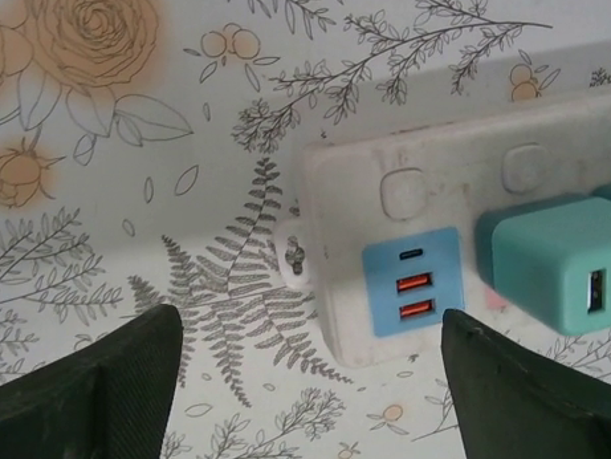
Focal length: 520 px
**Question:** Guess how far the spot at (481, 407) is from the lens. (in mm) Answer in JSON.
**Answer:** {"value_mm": 111}

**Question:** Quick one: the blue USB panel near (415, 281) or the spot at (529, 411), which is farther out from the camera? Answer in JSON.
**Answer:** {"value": "blue USB panel near (415, 281)"}

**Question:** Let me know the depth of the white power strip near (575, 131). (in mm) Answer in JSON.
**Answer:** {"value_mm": 172}

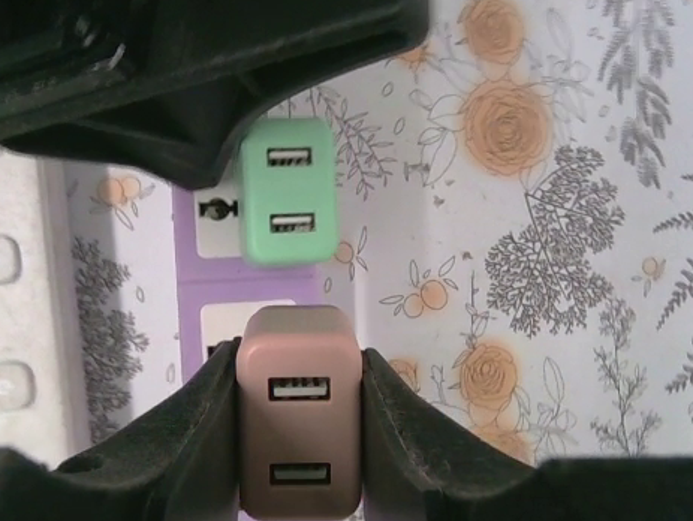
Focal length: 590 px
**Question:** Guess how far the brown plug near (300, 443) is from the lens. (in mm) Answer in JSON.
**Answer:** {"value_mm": 118}

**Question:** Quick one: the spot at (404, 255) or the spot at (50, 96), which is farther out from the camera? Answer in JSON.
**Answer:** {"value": "spot at (404, 255)"}

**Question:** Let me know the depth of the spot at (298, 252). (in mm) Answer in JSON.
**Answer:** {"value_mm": 161}

